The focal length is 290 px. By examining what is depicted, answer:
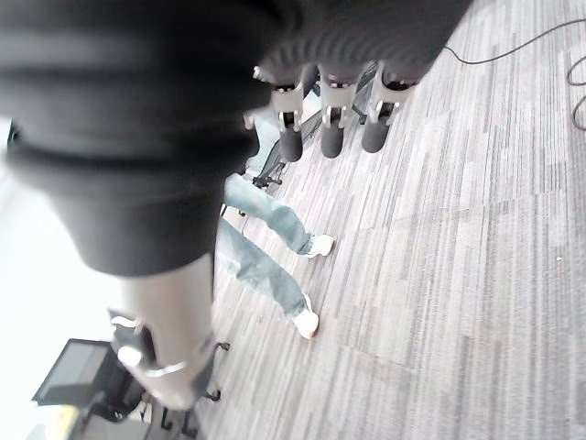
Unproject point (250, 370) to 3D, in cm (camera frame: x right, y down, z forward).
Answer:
(-15.8, 75.1, 159.3)

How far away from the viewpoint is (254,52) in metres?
0.061

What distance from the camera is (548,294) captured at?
676 mm

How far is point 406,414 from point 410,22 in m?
0.963

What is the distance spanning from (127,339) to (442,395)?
2.865 ft

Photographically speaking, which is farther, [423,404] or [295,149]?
[423,404]

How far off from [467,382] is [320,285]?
804mm

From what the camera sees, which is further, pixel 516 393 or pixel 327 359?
pixel 327 359

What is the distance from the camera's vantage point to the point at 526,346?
65.8 cm

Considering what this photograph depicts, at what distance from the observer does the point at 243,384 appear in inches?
62.59

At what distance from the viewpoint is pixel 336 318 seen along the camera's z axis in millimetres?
1242

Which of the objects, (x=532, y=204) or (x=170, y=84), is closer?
(x=170, y=84)

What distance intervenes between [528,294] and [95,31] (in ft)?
3.077

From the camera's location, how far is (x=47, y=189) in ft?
0.209

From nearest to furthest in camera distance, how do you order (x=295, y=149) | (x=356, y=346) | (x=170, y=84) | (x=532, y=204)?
(x=170, y=84) < (x=295, y=149) < (x=532, y=204) < (x=356, y=346)

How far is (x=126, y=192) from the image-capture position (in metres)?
0.066

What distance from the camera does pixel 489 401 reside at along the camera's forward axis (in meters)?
0.661

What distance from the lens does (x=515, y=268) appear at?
0.764 meters

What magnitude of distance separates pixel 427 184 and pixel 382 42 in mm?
1283

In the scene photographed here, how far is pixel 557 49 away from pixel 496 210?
684 mm

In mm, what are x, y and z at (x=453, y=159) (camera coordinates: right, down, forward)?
(699, -296, 1163)

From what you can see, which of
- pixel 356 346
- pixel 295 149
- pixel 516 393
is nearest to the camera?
pixel 295 149

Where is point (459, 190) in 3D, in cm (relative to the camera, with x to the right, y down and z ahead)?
(65.6, -16.0, 105.8)
